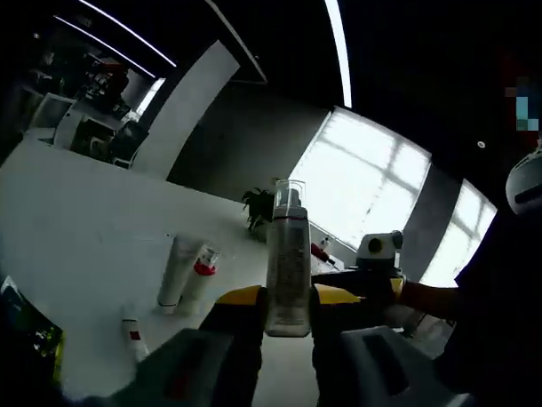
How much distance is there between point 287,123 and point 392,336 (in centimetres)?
309.0

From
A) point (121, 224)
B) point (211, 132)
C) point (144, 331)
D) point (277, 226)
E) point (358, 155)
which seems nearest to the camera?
point (277, 226)

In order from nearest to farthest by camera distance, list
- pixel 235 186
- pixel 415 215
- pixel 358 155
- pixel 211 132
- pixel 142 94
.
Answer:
pixel 415 215 → pixel 358 155 → pixel 235 186 → pixel 211 132 → pixel 142 94

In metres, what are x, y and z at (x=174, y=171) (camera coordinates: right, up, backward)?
(-2.045, 0.659, -3.563)

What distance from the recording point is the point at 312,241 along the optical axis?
249.1cm

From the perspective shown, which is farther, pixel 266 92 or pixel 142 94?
pixel 142 94

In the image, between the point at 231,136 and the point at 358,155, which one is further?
the point at 231,136

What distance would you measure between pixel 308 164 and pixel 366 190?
91.8 cm

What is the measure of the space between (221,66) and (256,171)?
186.6 cm

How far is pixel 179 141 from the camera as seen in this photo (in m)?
2.604

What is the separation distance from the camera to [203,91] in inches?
94.06

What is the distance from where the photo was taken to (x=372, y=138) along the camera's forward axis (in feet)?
7.689

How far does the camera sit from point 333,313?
7.6cm

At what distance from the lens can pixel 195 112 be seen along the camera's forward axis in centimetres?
253.5

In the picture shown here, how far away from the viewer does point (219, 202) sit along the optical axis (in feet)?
4.560

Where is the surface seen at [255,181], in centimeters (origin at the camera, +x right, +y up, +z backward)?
(-24.1, 33.5, -287.5)

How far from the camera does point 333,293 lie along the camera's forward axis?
92mm

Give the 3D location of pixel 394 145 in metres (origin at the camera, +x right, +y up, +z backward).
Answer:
(1.777, 0.846, -2.200)

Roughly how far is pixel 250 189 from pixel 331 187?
1.229m

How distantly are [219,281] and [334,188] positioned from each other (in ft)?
7.518

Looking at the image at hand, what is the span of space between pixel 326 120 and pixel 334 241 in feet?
5.972

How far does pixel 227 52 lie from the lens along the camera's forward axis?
2.222 meters

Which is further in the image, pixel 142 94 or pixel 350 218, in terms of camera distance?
pixel 142 94
